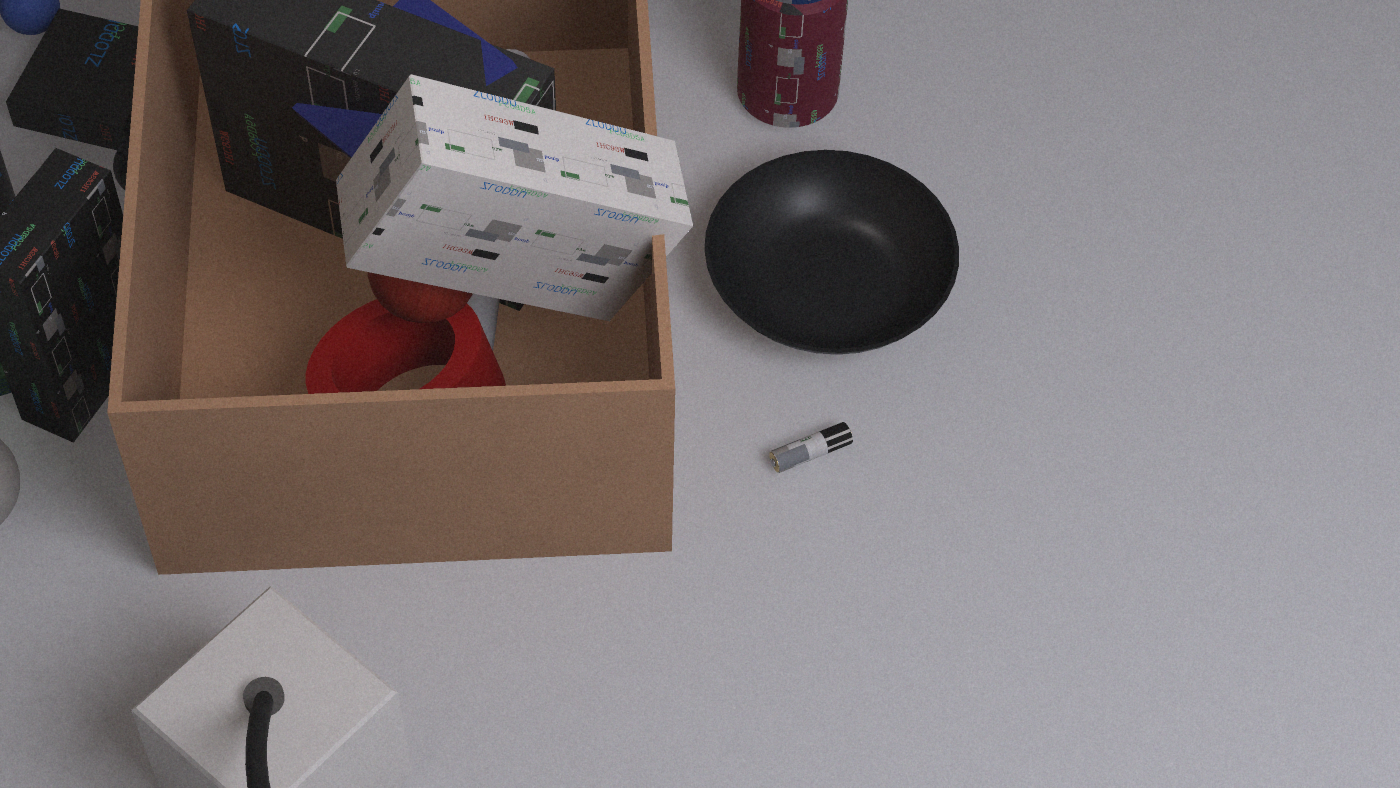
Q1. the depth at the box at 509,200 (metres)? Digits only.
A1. 1.35

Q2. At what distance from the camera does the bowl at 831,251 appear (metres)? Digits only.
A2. 1.61

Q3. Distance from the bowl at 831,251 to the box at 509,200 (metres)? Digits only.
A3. 0.32

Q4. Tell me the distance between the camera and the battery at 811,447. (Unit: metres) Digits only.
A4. 1.51

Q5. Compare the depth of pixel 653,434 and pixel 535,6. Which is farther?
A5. pixel 535,6

